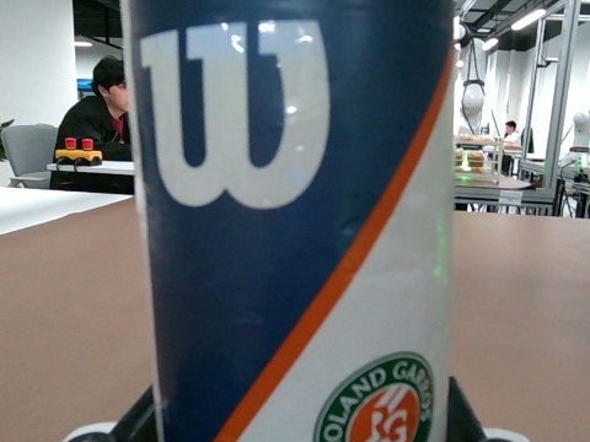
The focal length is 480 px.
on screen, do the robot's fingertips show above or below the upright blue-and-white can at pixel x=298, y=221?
below
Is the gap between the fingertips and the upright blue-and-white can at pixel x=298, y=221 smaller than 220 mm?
yes
